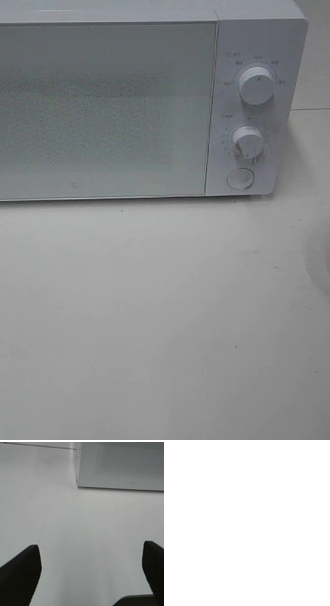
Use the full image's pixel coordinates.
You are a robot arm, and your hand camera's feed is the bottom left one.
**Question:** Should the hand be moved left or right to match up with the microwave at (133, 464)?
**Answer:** right

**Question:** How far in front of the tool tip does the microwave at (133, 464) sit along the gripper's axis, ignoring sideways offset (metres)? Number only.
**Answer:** 0.391

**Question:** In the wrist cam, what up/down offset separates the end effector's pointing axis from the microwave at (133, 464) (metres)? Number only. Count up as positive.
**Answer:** +0.041

